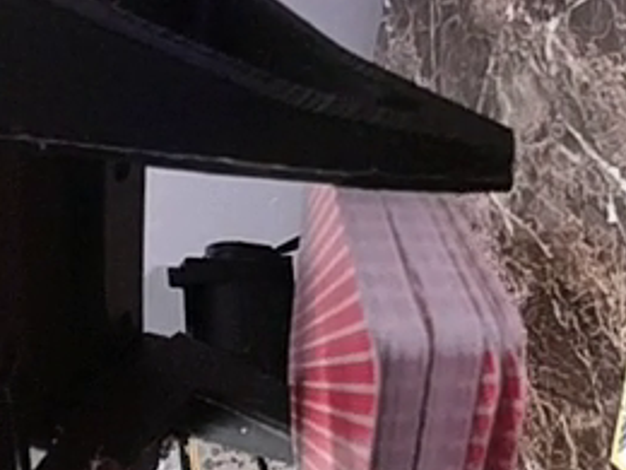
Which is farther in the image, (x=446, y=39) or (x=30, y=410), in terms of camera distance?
(x=446, y=39)

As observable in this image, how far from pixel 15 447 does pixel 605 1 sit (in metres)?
0.255

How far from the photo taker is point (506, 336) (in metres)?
0.080

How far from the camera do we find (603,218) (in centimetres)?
30.4

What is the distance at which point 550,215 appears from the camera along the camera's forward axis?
0.344 metres

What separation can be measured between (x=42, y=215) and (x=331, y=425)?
6.1 cm

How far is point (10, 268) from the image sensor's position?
12.8 centimetres

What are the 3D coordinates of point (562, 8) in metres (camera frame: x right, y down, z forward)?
(0.104, -0.094, 0.324)

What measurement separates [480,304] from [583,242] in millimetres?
250

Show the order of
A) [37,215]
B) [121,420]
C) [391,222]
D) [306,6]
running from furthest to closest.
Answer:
1. [306,6]
2. [121,420]
3. [37,215]
4. [391,222]

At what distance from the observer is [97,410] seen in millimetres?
163

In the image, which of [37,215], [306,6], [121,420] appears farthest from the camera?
[306,6]

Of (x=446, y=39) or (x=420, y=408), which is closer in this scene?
(x=420, y=408)

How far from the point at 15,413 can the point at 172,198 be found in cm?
56.7

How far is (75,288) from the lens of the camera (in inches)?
6.32

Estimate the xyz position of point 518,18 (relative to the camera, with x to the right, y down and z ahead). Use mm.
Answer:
(95, -99, 362)

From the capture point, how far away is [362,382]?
0.287ft

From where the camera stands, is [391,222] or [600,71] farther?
[600,71]

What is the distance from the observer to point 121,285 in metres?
0.174

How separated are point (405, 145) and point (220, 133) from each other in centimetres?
2.5

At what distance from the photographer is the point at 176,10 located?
134mm

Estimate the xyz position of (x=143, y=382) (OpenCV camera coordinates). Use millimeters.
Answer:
(-36, 32, 174)

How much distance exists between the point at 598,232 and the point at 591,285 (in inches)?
0.89
